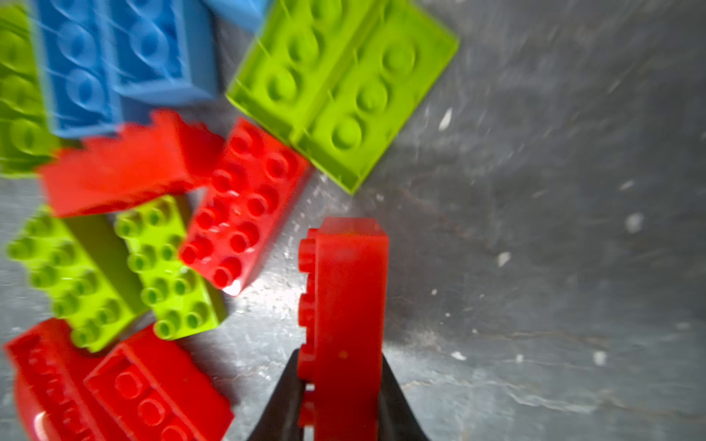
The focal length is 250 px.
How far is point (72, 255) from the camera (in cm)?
11.3
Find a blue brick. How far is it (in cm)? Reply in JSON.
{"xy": [158, 34], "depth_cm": 9.4}
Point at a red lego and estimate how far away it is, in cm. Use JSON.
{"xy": [258, 179], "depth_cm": 9.9}
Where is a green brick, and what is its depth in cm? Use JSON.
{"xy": [185, 302], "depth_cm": 12.1}
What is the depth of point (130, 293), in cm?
11.9
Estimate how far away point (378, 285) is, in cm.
6.3
